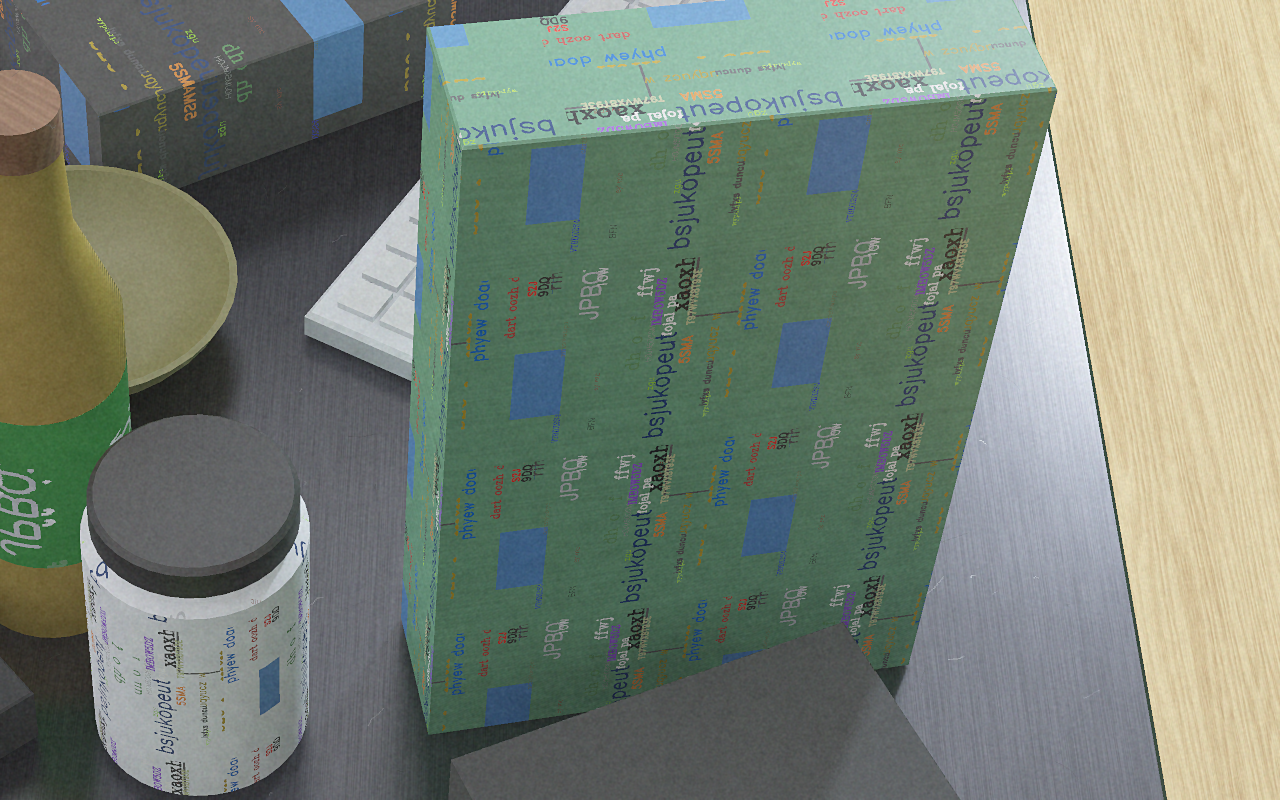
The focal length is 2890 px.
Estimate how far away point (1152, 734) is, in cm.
105.1
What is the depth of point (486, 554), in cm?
95.3
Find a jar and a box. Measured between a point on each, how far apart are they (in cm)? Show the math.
Jar: pixel (197, 603), depth ≈ 91.7 cm
Box: pixel (698, 333), depth ≈ 89.6 cm
Offset in the image plane ≈ 18.0 cm
Depth offset = 91.7 - 89.6 = 2.1 cm
Total distance = sqrt(offset in the image plane^2 + depth offset^2) = sqrt(18.0^2 + 2.1^2) = 18.1 cm
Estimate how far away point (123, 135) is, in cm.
115.6
